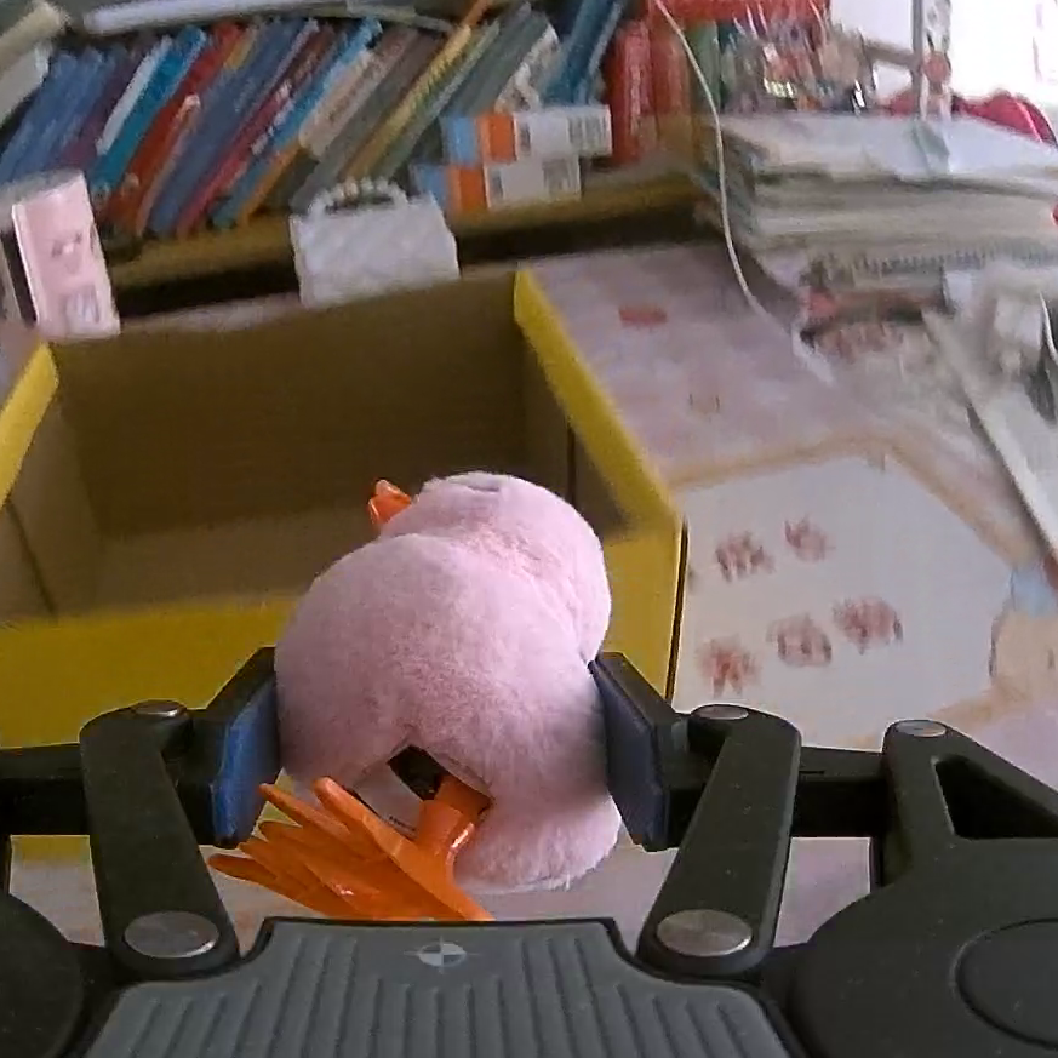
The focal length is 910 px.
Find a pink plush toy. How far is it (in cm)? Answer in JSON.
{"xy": [451, 638], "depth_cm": 11.5}
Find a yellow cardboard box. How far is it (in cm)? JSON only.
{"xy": [148, 507], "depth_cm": 46.2}
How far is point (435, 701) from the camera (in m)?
0.112
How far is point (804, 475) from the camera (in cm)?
46.2
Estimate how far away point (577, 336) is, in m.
0.633
